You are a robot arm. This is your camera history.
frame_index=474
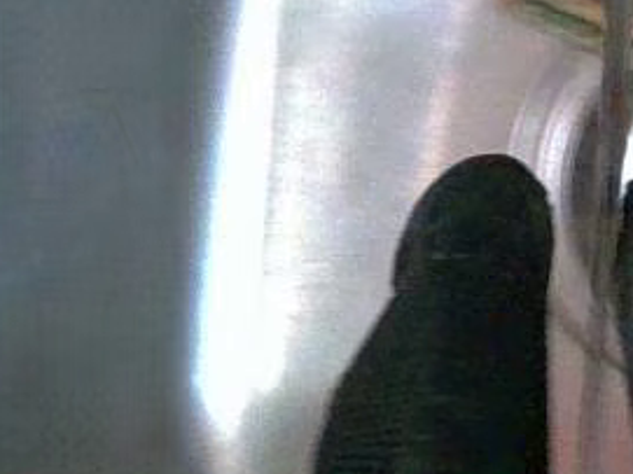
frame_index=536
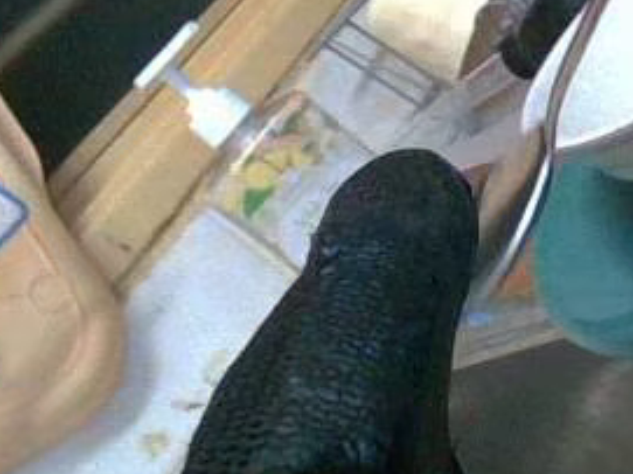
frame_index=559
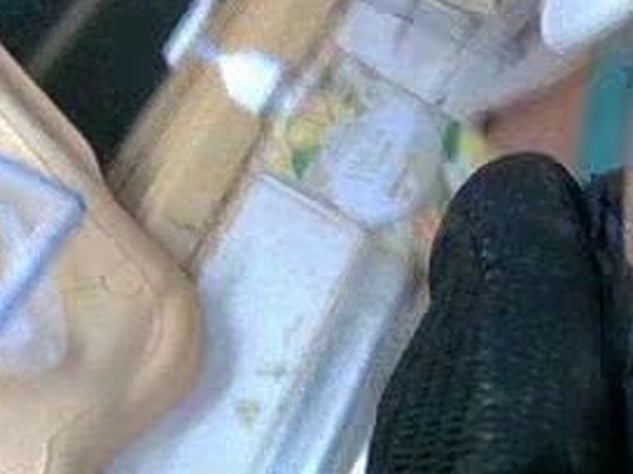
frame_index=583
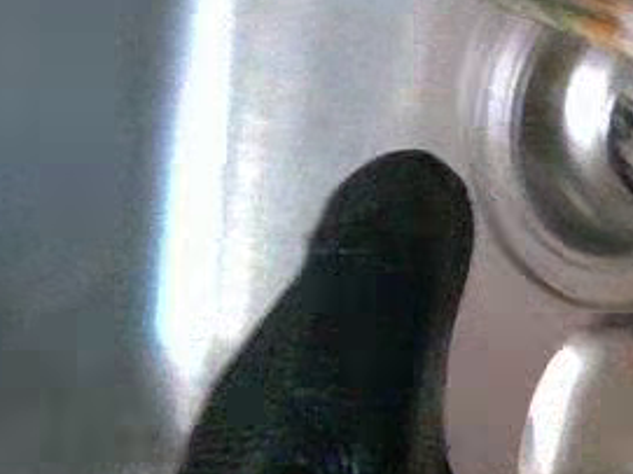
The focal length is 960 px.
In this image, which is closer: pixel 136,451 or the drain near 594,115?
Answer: In this photo, of pixel 136,451 and the drain near 594,115, the one closer to the camera is the drain near 594,115.
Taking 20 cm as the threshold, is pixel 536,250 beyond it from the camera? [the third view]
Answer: No.
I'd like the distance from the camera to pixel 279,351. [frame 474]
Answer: The z-distance from the camera to pixel 279,351 is 36.0 cm.
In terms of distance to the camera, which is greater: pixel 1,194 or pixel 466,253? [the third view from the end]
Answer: Of pixel 1,194 and pixel 466,253, the more remote from the camera is pixel 1,194.
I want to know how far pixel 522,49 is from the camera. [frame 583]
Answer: Pixel 522,49 lies at roughly 27.5 cm from the camera.
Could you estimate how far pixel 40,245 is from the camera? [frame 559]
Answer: The range from the camera to pixel 40,245 is 50.8 cm.
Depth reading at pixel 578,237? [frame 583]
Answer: Pixel 578,237 lies at roughly 26.0 cm from the camera.
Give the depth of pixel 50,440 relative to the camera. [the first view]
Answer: The picture puts pixel 50,440 at a depth of 34.3 cm.
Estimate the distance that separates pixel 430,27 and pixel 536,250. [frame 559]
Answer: The estimated distance from pixel 536,250 to pixel 430,27 is 59.2 cm.
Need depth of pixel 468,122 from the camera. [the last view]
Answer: Seen from the camera, pixel 468,122 lies at a depth of 29.0 cm.
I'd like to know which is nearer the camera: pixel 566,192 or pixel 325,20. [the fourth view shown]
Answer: Comparing pixel 566,192 and pixel 325,20, the smaller distance from the camera belongs to pixel 566,192.
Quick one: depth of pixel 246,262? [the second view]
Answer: Relative to the camera, pixel 246,262 sits at a depth of 62.0 cm.
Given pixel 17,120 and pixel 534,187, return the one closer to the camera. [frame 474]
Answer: In the comparison between pixel 17,120 and pixel 534,187, the closer to the camera is pixel 534,187.
